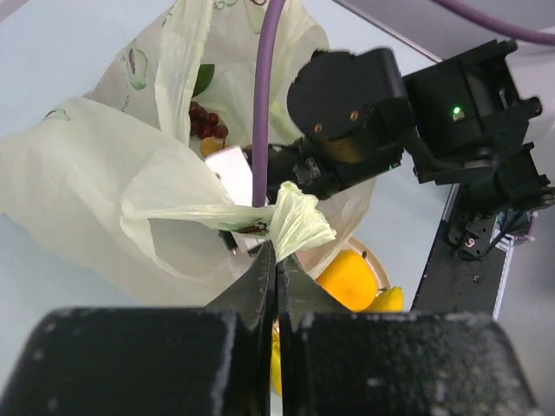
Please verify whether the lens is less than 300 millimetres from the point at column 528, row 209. no
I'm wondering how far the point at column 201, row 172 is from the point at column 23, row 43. 441 millimetres
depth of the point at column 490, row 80 225 millimetres
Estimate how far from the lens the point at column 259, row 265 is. 120 millimetres
